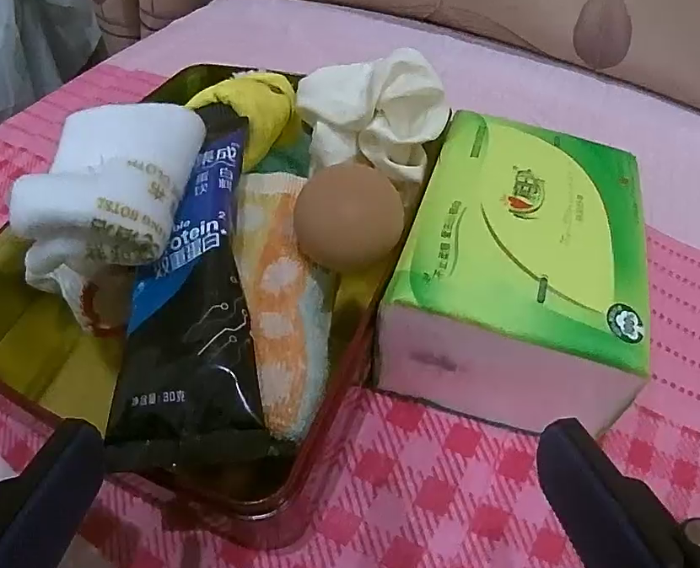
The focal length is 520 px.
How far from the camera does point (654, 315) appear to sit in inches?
9.28

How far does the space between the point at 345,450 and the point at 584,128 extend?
299 mm

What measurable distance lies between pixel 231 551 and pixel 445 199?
0.501 feet

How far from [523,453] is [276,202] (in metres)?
0.145

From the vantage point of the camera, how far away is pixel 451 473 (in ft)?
0.608

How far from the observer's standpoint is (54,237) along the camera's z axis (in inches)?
6.21

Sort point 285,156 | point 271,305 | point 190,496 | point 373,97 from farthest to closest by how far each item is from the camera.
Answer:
1. point 285,156
2. point 373,97
3. point 271,305
4. point 190,496

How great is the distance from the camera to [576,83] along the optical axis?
396 mm

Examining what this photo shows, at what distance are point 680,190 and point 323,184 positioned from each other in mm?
270

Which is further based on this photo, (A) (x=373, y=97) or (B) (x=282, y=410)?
(A) (x=373, y=97)

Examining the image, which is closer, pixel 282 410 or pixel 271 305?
pixel 282 410

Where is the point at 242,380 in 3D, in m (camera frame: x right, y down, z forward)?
(-0.030, 0.027, 0.143)

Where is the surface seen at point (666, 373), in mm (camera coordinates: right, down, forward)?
(152, 44, 213)

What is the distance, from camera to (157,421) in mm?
136

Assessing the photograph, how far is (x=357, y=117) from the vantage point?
225 mm

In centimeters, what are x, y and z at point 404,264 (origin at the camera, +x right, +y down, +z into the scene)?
(1.8, -0.7, 17.4)

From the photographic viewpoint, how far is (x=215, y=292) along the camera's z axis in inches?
6.24

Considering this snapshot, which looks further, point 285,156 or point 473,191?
point 285,156

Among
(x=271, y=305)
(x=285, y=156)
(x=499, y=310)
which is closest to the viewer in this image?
(x=499, y=310)

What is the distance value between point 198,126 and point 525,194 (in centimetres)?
13.6

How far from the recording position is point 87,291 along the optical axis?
19.1 centimetres

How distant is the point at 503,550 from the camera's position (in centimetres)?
16.5

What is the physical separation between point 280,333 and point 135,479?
7.2cm
